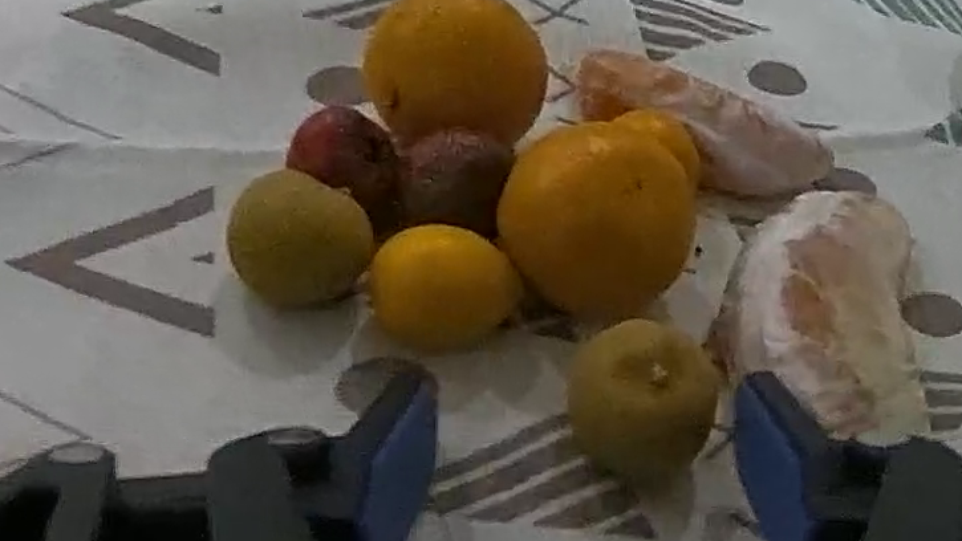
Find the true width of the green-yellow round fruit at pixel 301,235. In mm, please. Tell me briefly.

The green-yellow round fruit at pixel 301,235 has a width of 27 millimeters.

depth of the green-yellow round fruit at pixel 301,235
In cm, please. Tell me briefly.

The green-yellow round fruit at pixel 301,235 appears at a camera distance of 17.6 centimeters.

